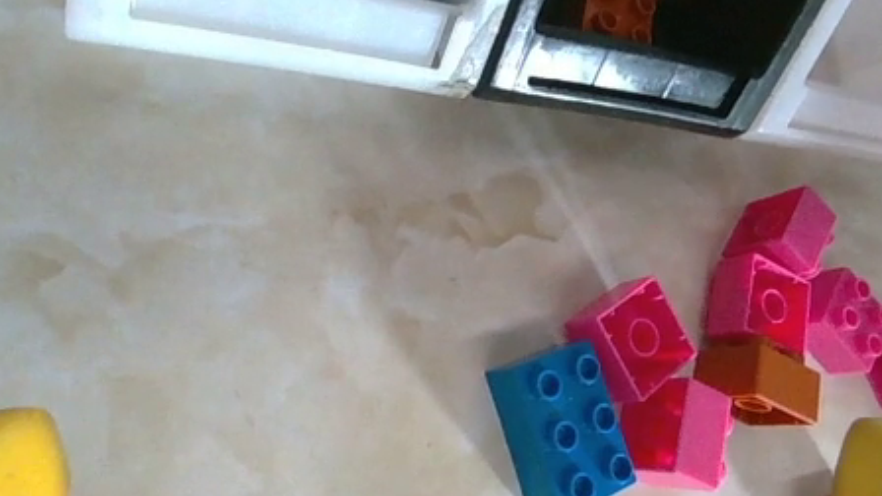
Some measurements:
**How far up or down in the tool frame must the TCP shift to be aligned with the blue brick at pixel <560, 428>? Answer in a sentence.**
The gripper's vertical error to the blue brick at pixel <560, 428>, expressed in its own frame, is 10.5 cm down.

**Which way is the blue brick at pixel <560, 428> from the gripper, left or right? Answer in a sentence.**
Compared with the jaws, the blue brick at pixel <560, 428> is off to the right.

